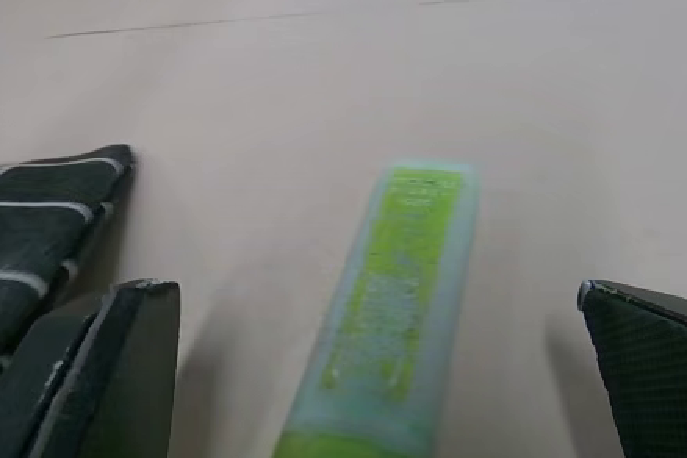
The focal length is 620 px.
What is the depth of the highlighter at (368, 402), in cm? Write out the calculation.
Physical size ≈ 2.2 cm
Edge pixels: (304, 377), (435, 428)
Apparent size = √((435 - 304)² + (428 - 377)²) = 141 px
Depth = focal length × physical size / apparent size = 620 × 2.2 / 141 = 9.7 cm
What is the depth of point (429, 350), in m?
0.10
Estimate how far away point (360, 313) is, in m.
0.11
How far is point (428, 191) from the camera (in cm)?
13.2
